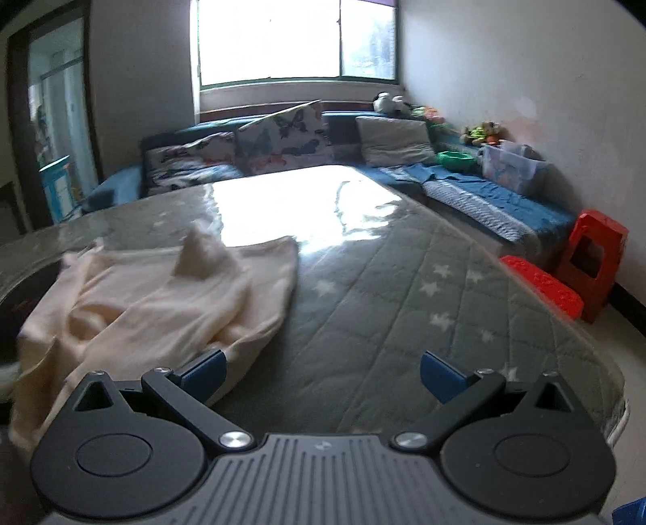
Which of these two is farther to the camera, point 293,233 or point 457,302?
point 293,233

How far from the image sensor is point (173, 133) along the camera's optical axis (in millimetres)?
1546

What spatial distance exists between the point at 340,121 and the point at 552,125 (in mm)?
1381

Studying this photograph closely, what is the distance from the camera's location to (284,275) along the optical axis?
0.261 meters

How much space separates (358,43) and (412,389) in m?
3.019

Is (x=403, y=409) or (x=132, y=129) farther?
(x=132, y=129)

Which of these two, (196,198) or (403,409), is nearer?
(403,409)

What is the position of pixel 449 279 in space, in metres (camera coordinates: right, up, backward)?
(0.110, 0.002, -0.246)

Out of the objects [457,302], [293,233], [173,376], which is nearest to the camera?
[173,376]

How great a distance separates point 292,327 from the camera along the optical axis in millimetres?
217

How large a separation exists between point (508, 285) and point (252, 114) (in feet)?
6.810

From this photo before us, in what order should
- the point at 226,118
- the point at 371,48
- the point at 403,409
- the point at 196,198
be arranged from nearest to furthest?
the point at 403,409, the point at 196,198, the point at 226,118, the point at 371,48

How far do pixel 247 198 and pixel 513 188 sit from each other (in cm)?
138.6

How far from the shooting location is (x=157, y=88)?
1.397 m

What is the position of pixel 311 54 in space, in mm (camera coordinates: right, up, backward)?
(-109, 2026, -2104)

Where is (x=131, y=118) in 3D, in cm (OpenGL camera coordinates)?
(-125.6, 106.3, -143.6)

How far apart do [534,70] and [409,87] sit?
1.405 meters

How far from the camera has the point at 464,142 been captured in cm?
158.2

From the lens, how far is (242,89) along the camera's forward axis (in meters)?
2.033

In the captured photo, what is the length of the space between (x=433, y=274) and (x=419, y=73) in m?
2.737

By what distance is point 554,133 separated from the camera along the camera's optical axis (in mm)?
1189

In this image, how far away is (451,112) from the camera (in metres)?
1.960

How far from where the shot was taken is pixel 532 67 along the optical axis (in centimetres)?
110.3
